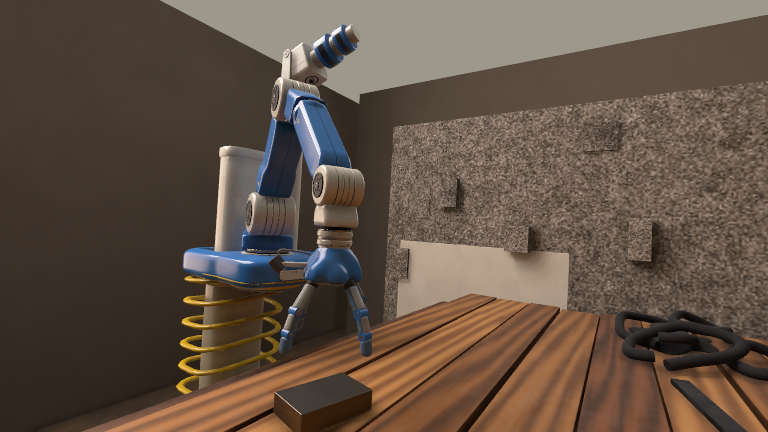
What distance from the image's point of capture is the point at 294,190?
1.15 meters

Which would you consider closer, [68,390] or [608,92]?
[68,390]

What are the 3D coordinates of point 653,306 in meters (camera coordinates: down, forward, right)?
(0.391, 1.540, 1.164)

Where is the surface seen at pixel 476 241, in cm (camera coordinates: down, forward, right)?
(14.2, 198.1, 51.4)

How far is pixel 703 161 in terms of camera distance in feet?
4.84

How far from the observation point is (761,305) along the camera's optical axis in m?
1.36

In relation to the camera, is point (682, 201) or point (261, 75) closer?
point (682, 201)

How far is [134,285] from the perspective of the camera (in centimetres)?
210.3

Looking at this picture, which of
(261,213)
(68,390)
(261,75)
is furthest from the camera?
(261,75)

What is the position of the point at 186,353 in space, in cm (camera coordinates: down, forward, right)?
(91.5, 237.2, -131.4)

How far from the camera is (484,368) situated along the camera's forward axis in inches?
32.35

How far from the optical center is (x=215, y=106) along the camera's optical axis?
2487mm

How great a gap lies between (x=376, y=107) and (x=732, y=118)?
2.57 meters

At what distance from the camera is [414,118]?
125.79 inches

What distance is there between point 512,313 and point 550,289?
46.7 centimetres

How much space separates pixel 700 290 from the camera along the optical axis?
1.46 m

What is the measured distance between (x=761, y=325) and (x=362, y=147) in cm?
291.4

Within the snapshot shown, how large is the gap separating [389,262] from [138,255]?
150.3 centimetres

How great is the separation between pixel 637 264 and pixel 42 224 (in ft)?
9.24

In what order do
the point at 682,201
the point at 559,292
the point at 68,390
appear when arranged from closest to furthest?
the point at 682,201, the point at 559,292, the point at 68,390

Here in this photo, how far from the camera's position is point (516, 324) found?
4.039 feet

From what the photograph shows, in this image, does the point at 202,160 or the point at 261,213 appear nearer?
the point at 261,213

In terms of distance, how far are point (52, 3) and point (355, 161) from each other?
249.7 cm
